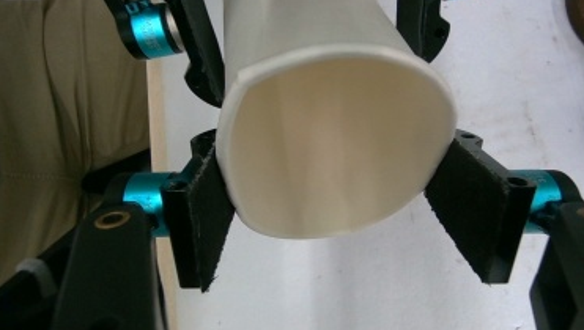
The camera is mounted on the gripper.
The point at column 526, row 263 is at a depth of 22.2cm.
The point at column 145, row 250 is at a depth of 6.3cm.
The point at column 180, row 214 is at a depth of 7.4cm.
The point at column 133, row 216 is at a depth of 7.1cm.
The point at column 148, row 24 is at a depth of 10.4cm.
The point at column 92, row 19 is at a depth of 35.3cm.
